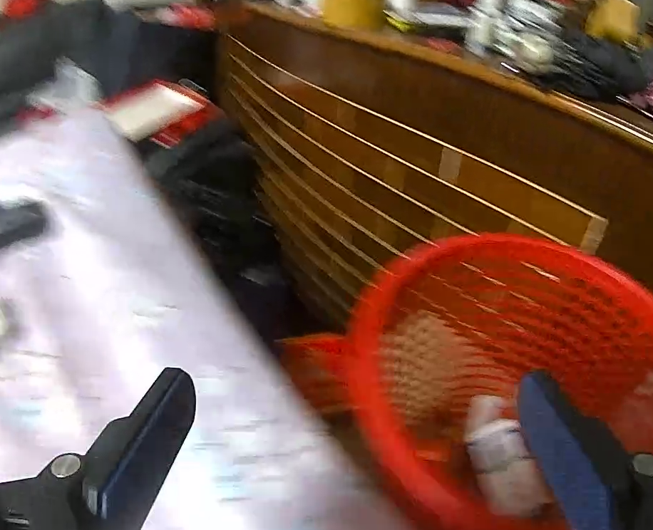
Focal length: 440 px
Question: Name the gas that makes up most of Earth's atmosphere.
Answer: Nitrogen

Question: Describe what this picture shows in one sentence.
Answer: A gripper's two dark jaws hover over a cluttered room with a pale, shiny covered surface on the left, a red mesh basket on the right, and a curved brown wooden piece of furniture with light stripes behind them.

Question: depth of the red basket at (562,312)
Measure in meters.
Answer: 0.283 m

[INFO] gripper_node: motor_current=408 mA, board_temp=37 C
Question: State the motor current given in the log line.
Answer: 408 mA

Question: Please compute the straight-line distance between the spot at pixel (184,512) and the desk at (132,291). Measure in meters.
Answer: 0.157 m

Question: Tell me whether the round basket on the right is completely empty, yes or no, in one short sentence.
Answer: No, there is a whitish item inside it.

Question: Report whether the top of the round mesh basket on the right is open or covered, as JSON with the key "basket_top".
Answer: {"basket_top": "open"}

